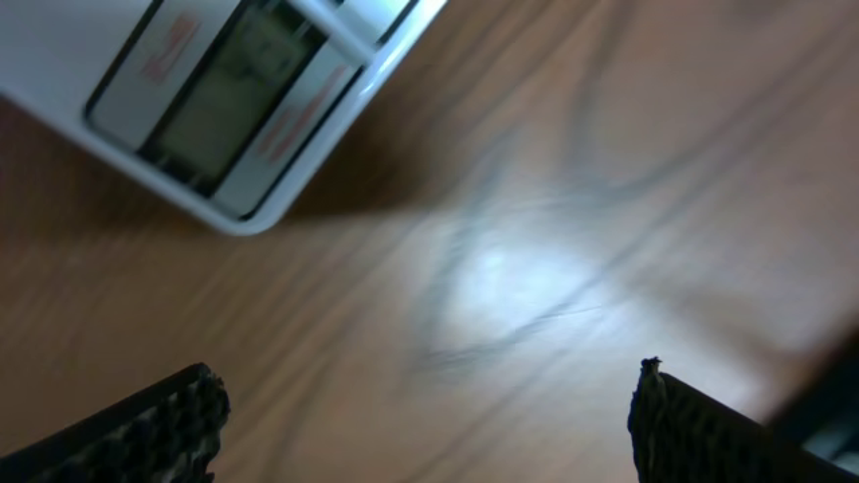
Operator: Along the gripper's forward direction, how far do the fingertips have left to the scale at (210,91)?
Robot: roughly 7.0 cm
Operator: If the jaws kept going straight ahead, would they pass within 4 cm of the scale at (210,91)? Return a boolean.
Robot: false
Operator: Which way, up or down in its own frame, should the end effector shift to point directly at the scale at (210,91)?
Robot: up
